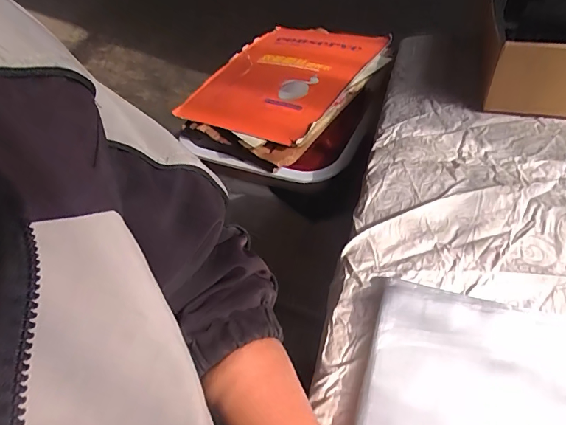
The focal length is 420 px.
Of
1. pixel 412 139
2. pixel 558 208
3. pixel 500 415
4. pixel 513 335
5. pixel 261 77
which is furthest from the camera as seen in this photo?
pixel 261 77

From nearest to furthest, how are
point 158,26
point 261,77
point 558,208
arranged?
point 558,208 < point 261,77 < point 158,26

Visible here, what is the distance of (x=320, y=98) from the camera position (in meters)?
0.62

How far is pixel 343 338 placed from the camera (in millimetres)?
366

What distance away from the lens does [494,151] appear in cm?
48.3

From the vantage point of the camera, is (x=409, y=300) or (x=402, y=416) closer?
(x=402, y=416)

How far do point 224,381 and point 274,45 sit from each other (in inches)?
26.14

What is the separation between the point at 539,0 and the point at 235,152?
1.623ft

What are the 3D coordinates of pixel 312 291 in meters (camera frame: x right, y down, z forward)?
(0.054, 0.144, 0.775)

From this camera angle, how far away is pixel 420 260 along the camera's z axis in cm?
39.8

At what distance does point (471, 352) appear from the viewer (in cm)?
33.0

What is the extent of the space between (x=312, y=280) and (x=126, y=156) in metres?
0.56

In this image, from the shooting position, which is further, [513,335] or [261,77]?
[261,77]

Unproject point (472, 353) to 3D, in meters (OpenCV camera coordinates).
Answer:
(0.148, 0.110, 0.330)

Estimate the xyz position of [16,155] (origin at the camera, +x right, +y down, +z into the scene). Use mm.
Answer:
(-104, -22, 164)

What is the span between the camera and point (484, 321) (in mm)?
343

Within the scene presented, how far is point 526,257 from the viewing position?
385mm

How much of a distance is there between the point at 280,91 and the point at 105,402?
21.70 inches

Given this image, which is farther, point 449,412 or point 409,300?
point 409,300

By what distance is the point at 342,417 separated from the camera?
0.32 m

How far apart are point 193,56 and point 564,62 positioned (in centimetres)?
117.2

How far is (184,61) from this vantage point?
143.1 cm

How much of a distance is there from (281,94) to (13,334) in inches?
22.40
